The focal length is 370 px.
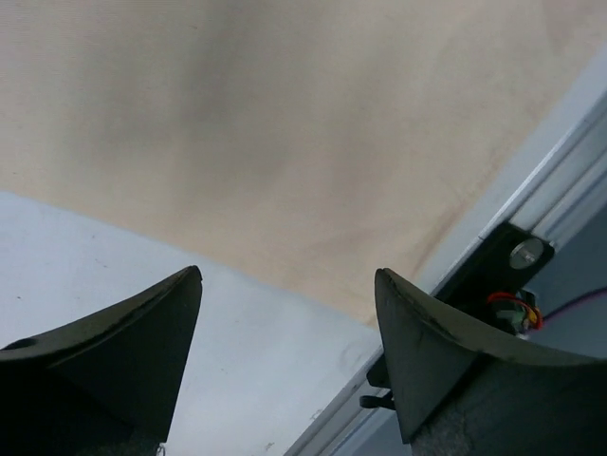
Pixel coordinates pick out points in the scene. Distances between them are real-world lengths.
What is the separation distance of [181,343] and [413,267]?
21.3cm

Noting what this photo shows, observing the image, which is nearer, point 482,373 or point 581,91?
point 482,373

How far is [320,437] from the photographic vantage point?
418mm

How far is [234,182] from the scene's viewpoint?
219mm

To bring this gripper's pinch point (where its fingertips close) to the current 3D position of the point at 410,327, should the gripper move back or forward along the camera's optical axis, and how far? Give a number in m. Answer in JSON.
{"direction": "back", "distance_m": 0.046}

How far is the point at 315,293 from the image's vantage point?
28.6cm

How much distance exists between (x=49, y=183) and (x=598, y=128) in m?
0.349

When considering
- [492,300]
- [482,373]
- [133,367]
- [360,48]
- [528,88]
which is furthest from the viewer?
[492,300]

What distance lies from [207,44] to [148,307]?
13.2cm

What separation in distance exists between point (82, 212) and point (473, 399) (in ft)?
0.707

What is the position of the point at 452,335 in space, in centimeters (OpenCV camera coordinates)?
(3.3, 2.2, 8.1)

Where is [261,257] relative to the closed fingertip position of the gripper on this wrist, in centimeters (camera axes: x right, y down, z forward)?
(-2.3, 0.0, 10.6)

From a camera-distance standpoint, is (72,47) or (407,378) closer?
(407,378)

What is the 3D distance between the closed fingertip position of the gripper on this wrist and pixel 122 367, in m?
0.075

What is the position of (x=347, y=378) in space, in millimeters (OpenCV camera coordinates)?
(45, 143, 365)

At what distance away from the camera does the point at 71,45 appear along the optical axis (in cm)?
16.4

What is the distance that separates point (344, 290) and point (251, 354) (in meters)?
0.097

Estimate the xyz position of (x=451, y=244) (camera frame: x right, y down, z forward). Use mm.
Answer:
(117, 10, 290)

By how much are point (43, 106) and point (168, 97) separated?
2.28 inches

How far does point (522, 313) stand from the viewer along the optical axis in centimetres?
33.1

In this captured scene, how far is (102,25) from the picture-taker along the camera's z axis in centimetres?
16.2

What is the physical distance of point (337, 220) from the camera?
25.0 cm

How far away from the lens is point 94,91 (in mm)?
176

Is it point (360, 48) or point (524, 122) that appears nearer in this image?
point (360, 48)

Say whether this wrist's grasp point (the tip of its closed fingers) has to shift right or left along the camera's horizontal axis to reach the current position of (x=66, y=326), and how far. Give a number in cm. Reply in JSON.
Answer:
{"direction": "left", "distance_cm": 5.1}

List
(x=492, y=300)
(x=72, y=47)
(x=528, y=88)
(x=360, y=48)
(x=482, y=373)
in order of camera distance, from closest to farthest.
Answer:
(x=482, y=373), (x=72, y=47), (x=360, y=48), (x=528, y=88), (x=492, y=300)

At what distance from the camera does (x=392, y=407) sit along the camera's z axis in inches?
15.02
